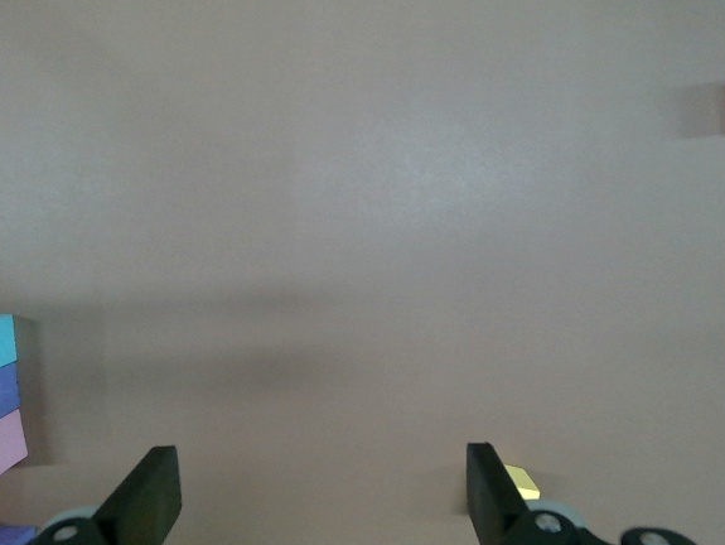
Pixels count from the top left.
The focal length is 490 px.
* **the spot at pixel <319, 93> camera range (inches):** 22.4
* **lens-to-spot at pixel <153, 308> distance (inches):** 23.3
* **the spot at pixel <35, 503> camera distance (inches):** 24.3
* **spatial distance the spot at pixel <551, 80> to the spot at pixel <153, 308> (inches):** 21.6
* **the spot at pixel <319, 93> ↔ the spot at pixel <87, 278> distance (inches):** 14.1
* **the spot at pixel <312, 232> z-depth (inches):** 23.1
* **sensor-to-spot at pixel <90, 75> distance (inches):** 22.1
